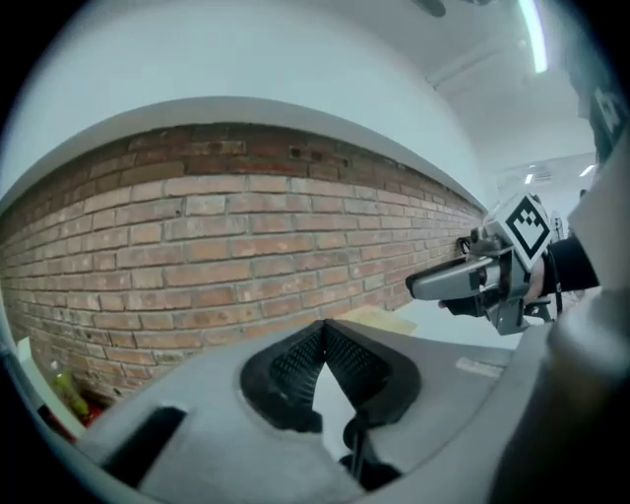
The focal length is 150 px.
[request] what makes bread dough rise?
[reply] Yeast giving off carbon dioxide
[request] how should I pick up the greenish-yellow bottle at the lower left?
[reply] Gently around its body, keeping it upright.
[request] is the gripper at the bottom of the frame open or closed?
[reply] Its black fingertips are touching at the front, so it looks closed.
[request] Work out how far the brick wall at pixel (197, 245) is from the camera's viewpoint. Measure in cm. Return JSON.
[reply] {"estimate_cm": 32.2}
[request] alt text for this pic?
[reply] Fisheye wrist view of a black-fingered gripper facing a brick wall, with a second marker-tagged gripper at right.
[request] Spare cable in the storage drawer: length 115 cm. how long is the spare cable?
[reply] 115 cm
